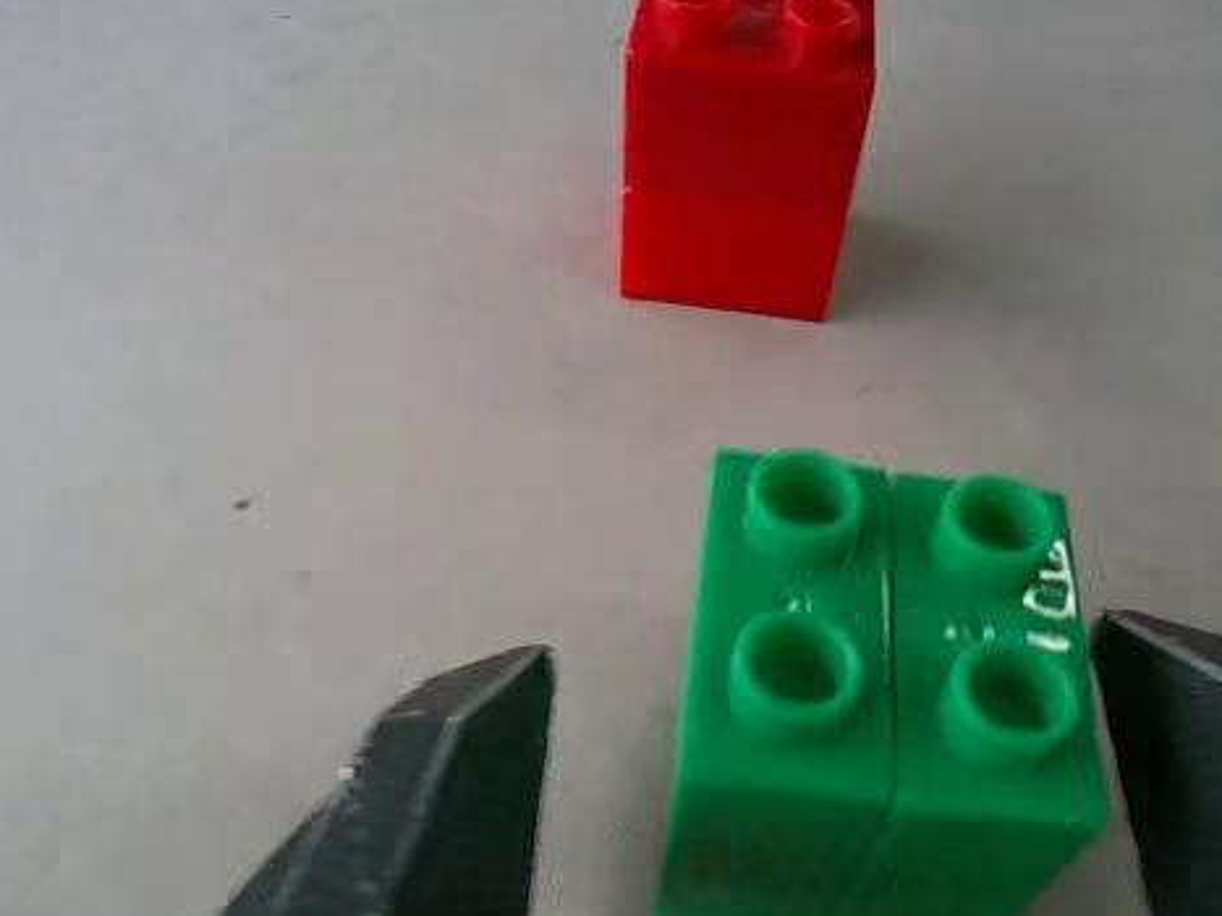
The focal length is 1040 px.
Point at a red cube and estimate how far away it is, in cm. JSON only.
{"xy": [749, 77], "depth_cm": 12.4}
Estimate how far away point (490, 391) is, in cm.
14.0
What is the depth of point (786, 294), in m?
0.149
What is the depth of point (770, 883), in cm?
8.8
